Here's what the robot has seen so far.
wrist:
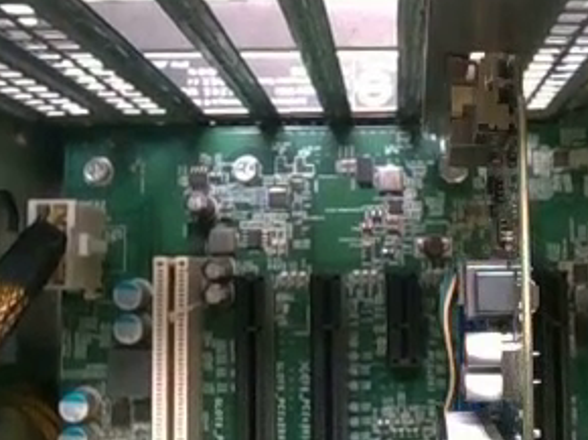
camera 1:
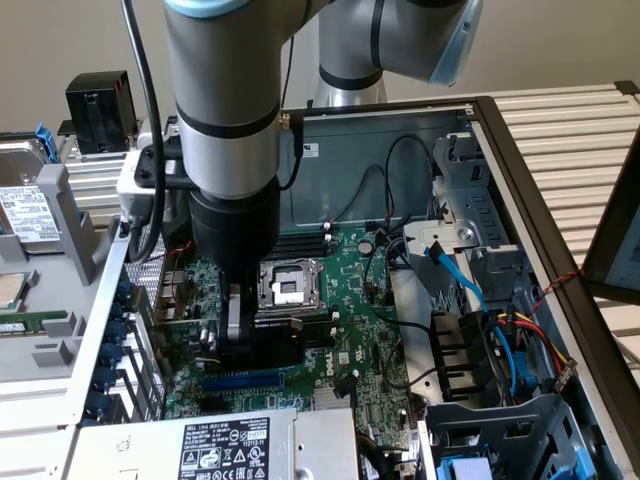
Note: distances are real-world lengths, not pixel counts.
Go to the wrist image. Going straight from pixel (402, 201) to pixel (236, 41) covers 0.079 meters.
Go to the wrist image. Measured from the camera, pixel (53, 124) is 0.232 meters away.
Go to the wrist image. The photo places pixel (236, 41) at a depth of 0.166 meters.
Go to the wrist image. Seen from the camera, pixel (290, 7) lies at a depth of 0.140 meters.
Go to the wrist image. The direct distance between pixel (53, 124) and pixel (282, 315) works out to 0.082 meters.
